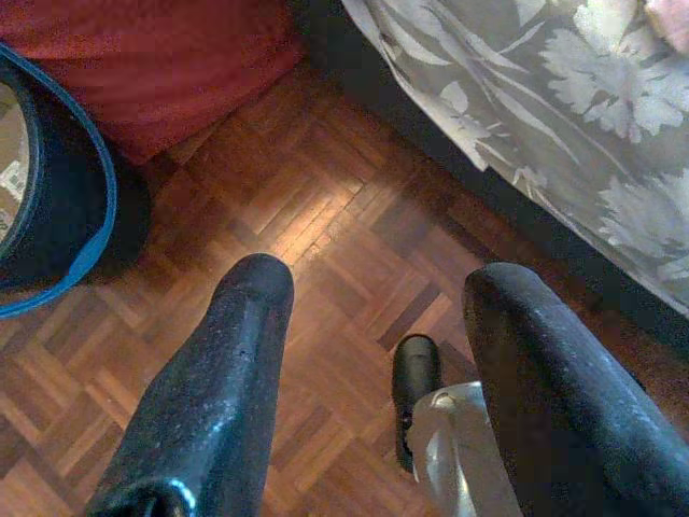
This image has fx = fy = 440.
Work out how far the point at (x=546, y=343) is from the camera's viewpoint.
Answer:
Roughly 6.9 cm.
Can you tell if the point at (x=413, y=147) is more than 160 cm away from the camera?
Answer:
No
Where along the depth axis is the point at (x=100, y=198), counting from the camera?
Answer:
Its depth is about 50.5 cm.
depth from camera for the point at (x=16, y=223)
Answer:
It's roughly 40.5 cm from the lens.
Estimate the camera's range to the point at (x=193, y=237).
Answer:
The depth is 69.5 cm.
